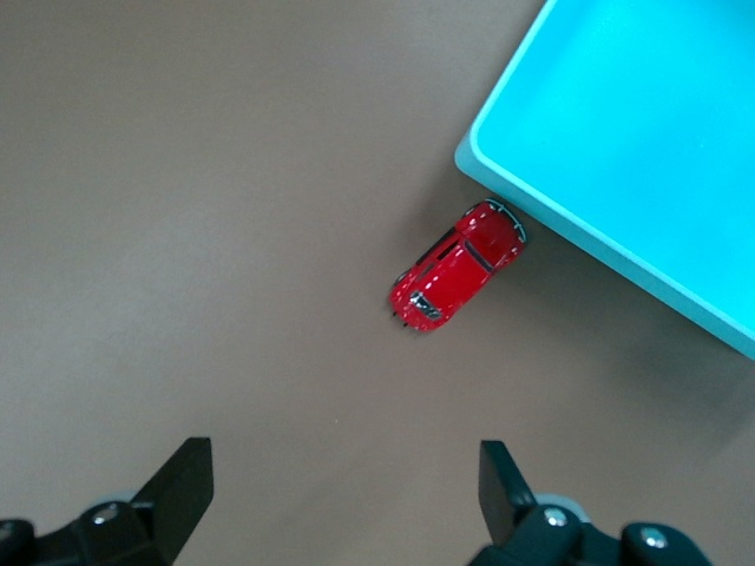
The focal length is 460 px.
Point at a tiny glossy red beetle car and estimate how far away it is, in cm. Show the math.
Location: (486, 241)
Endpoints: (402, 319), (513, 214)
Apparent size = sqrt((513 - 402)**2 + (319 - 214)**2) = 153 px
Real size ~ 11.1 cm
Depth = focal length * real size / apparent size = 460 * 11.1 / 153 = 33.4 cm
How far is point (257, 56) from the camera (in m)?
0.316
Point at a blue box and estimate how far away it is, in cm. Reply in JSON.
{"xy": [611, 130], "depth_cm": 33.5}
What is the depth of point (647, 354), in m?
0.365
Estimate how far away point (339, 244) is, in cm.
34.0
